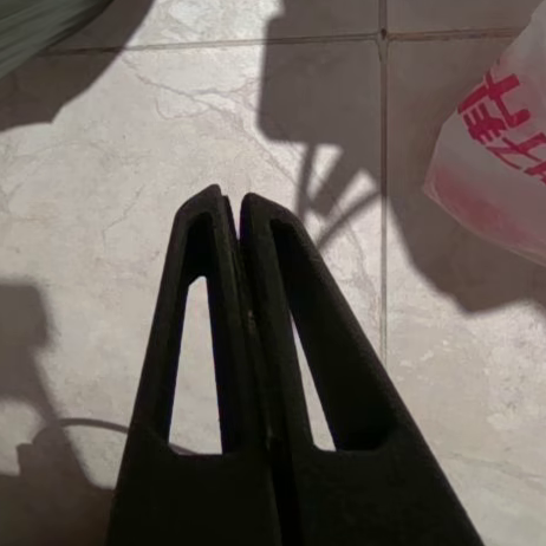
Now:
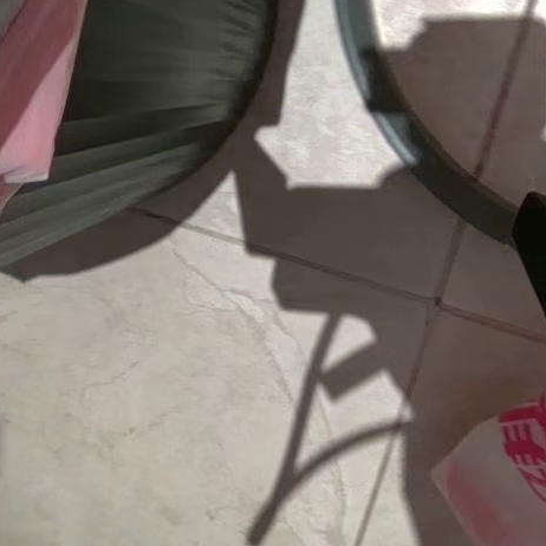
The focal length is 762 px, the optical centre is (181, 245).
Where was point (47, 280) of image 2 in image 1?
[34, 144]
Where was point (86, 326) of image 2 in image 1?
[85, 174]
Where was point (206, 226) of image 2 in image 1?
[156, 41]
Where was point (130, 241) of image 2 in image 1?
[96, 82]
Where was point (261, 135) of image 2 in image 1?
out of view
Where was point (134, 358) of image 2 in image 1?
[136, 188]
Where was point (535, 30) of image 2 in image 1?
out of view
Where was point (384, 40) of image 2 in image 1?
out of view
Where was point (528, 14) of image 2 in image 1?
out of view
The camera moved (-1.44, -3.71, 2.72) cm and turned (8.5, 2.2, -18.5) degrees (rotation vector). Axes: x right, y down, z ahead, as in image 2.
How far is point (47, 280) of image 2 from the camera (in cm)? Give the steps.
Match in image 1: (34, 144)
Lens distortion: small
With the camera's turn undone = (34, 144) rotated by (-8.5, -2.2, 18.5) degrees = (28, 210)
Parallax in y = 210 - 280 = -70 px
Pixels from centre = 210 - 245 = -35 px
Depth = (focal length * move down - pixels from centre * move ahead) / parallax = (762 * (-3.71) - (-35) * 2.72) / (-70) = (-2827.02 - (-95.2)) / (-70) = -2731.82 / (-70) = 39.0 cm
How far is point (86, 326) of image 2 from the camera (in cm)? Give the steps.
Match in image 1: (85, 174)
Lens distortion: small
With the camera's turn undone = (85, 174) rotated by (-8.5, -2.2, 18.5) degrees = (66, 254)
Parallax in y = 254 - 326 = -72 px
Pixels from centre = 254 - 245 = 9 px
Depth = (focal length * move down - pixels from centre * move ahead) / parallax = (762 * (-3.71) - 9 * 2.72) / (-72) = (-2827.02 - 24.48) / (-72) = -2851.5 / (-72) = 39.6 cm
